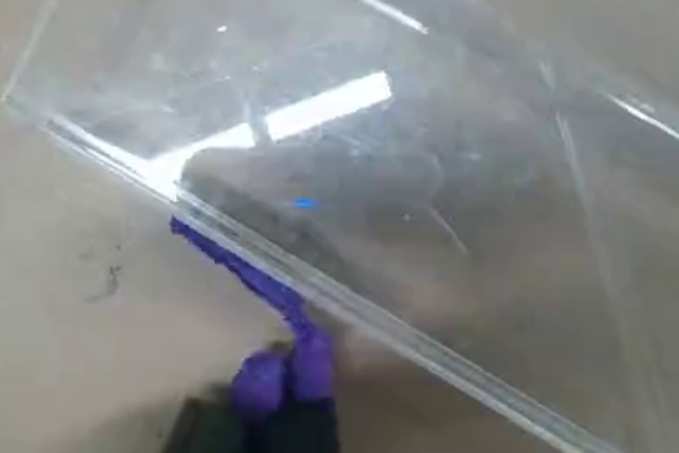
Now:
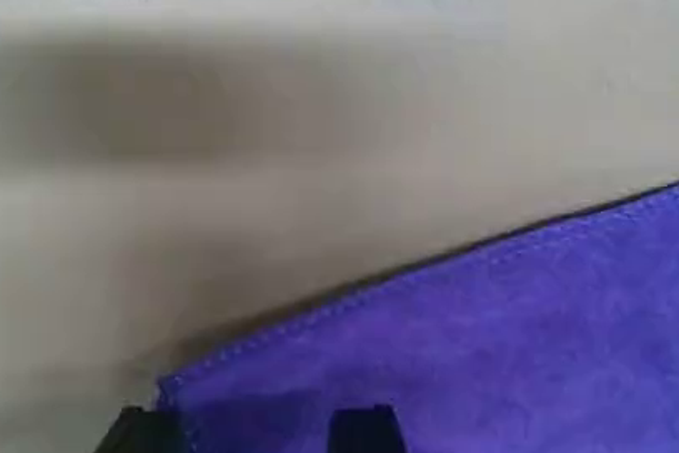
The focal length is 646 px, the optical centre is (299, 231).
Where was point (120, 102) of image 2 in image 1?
out of view
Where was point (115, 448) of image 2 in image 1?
on the gripper
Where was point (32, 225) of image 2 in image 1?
out of view
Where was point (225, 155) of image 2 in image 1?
out of view
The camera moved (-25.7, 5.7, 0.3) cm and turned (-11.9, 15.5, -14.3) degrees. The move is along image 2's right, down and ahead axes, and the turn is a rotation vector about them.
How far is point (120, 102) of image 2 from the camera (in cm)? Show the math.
In image 1: out of view, so can't triangulate
Depth: about 15.1 cm
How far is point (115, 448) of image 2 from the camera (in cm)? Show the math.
In image 1: it moves with the camera, so can't triangulate
Depth: about 12.2 cm
